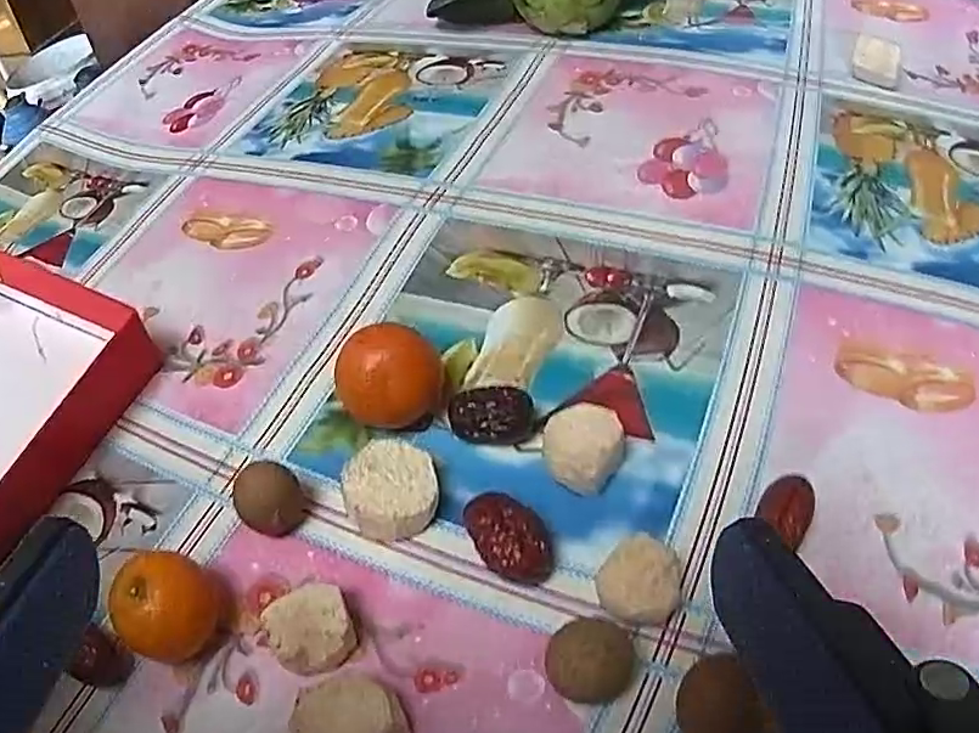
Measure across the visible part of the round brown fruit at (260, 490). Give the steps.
Actual span ≈ 2.4 cm
Edges: (240, 470), (297, 527)
Span in the image = √((297 − 240)² + (527 − 470)²) = 81 px
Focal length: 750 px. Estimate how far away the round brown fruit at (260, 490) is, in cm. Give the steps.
Distance = focal length × actual span / span in the image = 750 × 2.4 / 81 = 22.2 cm
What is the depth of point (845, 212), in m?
0.266
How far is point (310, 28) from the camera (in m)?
0.488
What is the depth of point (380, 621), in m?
0.195
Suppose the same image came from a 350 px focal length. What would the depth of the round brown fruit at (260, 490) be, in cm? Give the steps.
Distance = focal length × actual span / span in the image = 350 × 2.4 / 81 = 10.4 cm
